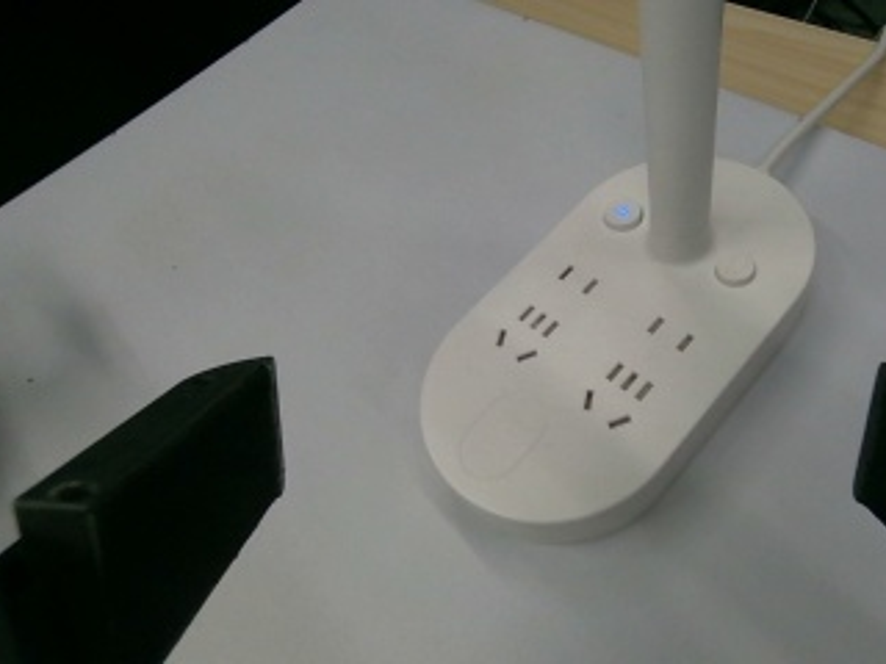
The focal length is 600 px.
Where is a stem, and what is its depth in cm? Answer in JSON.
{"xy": [679, 125], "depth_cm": 18.1}
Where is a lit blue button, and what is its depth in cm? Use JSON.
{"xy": [624, 214], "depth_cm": 24.9}
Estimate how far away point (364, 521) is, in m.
0.240
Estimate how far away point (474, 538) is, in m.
0.226
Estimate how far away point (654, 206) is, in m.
0.215
